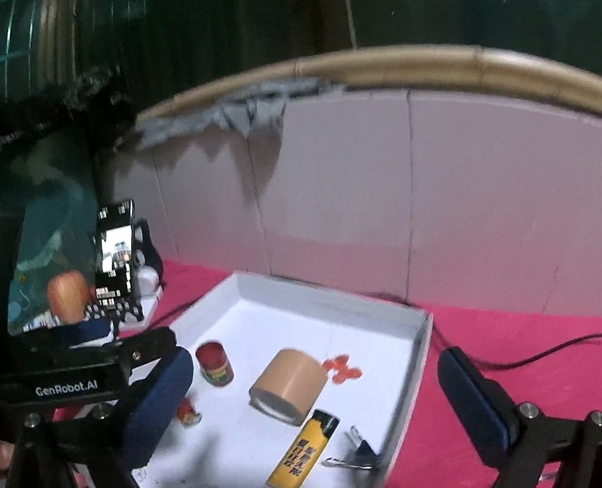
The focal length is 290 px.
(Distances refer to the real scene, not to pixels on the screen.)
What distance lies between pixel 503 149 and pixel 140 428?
0.342 meters

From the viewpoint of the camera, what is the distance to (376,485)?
14.0 cm

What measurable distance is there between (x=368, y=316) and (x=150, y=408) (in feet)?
0.867

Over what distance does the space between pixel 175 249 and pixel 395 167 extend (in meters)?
0.396

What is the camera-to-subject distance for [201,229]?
0.450 metres

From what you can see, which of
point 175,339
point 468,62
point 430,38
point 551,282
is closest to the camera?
point 175,339

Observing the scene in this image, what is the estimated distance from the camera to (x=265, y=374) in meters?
0.221

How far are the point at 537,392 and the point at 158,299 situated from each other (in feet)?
1.652

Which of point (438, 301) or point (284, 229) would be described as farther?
point (284, 229)

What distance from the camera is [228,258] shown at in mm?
451

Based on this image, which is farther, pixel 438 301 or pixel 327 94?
pixel 438 301

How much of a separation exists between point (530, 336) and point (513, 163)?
19.8 cm

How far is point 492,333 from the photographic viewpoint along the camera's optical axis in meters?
0.273

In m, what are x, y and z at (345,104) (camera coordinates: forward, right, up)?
(0.287, 0.046, 0.151)

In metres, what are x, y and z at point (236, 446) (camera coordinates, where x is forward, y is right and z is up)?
(0.199, -0.057, -0.169)

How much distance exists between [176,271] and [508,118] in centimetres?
52.9

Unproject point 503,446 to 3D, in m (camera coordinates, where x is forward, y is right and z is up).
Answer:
(0.050, 0.054, -0.054)

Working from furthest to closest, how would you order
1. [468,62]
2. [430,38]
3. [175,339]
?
[430,38], [468,62], [175,339]

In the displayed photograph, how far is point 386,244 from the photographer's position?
0.336m

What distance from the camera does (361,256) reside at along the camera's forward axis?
0.358 meters

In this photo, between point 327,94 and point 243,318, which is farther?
point 243,318

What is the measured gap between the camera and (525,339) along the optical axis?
250 millimetres

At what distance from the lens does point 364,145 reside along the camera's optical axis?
0.978 feet
